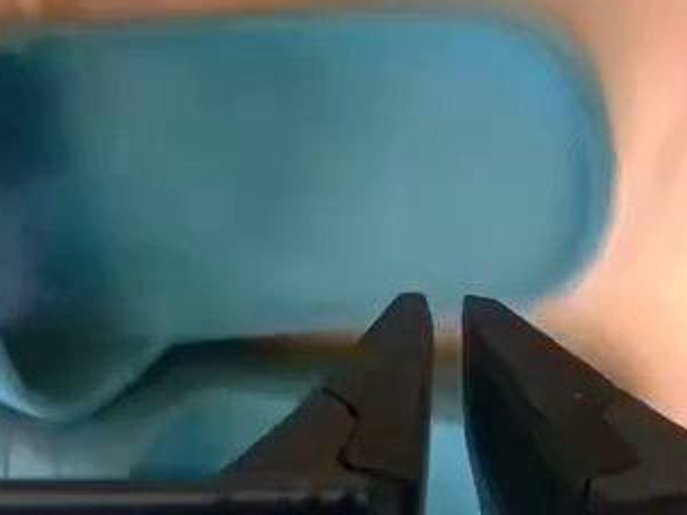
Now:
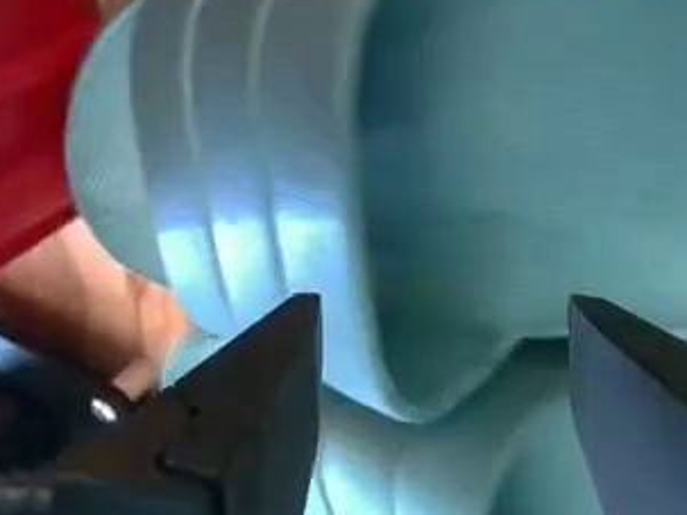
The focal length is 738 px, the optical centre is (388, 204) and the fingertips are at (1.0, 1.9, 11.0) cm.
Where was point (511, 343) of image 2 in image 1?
[160, 349]
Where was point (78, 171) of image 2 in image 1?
out of view
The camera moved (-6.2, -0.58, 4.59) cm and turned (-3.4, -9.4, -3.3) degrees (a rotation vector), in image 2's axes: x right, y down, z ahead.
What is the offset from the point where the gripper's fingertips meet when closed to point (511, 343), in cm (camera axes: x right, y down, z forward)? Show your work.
Same point in image 1: (160, 349)
Lens distortion: small
Without the rotation = (160, 349) rotated by (3.4, 9.4, 3.3) degrees = (282, 290)
Parallax in x = 282 − 511 = -229 px
Pixels from centre = 282 − 388 = -106 px
Depth = (focal length × move right − pixels from centre × move ahead) ÷ parallax = (738 × (-6.2) − (-106) × 4.59) ÷ (-229) = (-4575.6 − (-486.54)) ÷ (-229) = -4089.06 ÷ (-229) = 17.9 cm
Right of the camera = (x − centre x) × depth ÷ focal length = (511 − 388) × 17.9 ÷ 738 = 3.0 cm
Down from the camera = (y − centre y) × depth ÷ focal length = (343 − 204) × 17.9 ÷ 738 = 3.4 cm
Offset = (right, down, depth) − fingertips = (3.0, 3.4, 17.9) − (1.0, 1.9, 11.0) = (2.0, 1.5, 6.9) cm
Would closing now pinch that exact spot? no
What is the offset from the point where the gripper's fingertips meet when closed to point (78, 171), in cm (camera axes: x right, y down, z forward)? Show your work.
Same point in image 1: out of view, so can't triangulate
Depth by eye ≈ 21.3 cm
Right of the camera = (x − centre x) × depth ÷ focal length = (78 − 388) × 21.3 ÷ 738 = -8.9 cm
Down from the camera = (y − centre y) × depth ÷ focal length = (171 − 204) × 21.3 ÷ 738 = -1.0 cm
Offset = (right, down, depth) − fingertips = (-8.9, -1.0, 21.3) − (1.0, 1.9, 11.0) = (-9.9, -2.9, 10.3) cm
Would closing now pinch that exact spot? no
